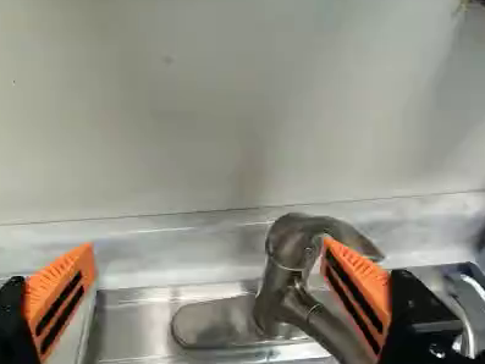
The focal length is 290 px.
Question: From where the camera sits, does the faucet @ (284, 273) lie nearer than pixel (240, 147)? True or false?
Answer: True.

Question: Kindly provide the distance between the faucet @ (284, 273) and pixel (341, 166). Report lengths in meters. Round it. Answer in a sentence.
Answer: The distance from the faucet @ (284, 273) to pixel (341, 166) is 0.16m.

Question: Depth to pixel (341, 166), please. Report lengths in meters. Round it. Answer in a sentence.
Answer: Looking through the camera, pixel (341, 166) is about 0.37m away.

